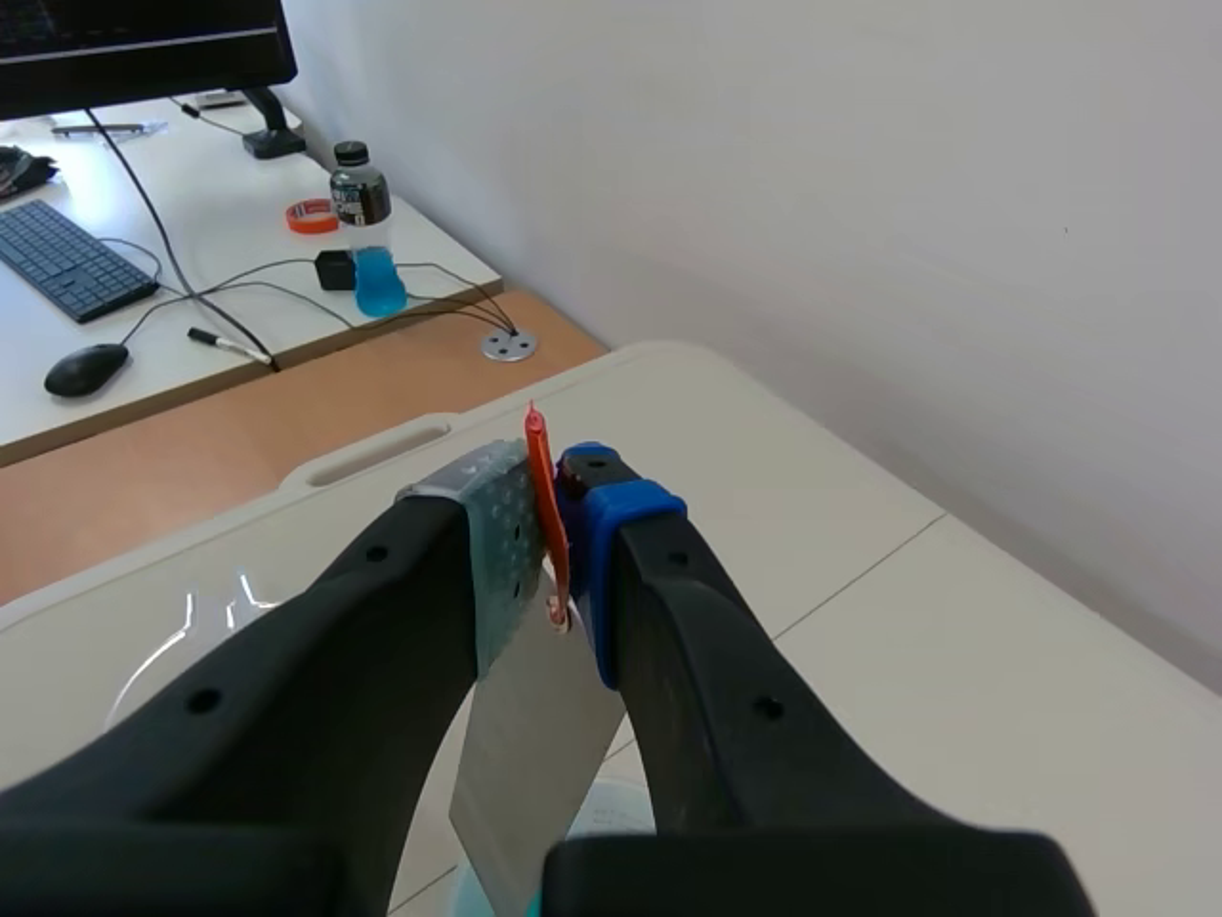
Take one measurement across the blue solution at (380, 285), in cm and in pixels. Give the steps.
Actual size ≈ 9.2 cm
Endpoints: (378, 247), (382, 315)
Apparent size = √((382 - 378)² + (315 - 247)²) = 68 px
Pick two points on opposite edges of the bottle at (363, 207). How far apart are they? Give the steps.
Actual size ≈ 22.6 cm
Endpoints: (347, 143), (390, 313)
Apparent size = √((390 - 347)² + (313 - 143)²) = 175 px
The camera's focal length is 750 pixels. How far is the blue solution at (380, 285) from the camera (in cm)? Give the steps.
Depth = focal length · actual size / apparent size = 750 · 9.2 / 68 = 101.5 cm
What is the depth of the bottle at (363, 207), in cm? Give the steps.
Depth = focal length · actual size / apparent size = 750 · 22.6 / 175 = 96.9 cm
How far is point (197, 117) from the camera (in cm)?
155.5
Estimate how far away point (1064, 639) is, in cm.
41.1
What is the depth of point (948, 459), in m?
0.632
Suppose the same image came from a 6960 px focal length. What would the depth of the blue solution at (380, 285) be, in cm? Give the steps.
Depth = focal length · actual size / apparent size = 6960 · 9.2 / 68 = 941.6 cm
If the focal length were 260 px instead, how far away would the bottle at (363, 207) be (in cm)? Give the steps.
Depth = focal length · actual size / apparent size = 260 · 22.6 / 175 = 33.6 cm
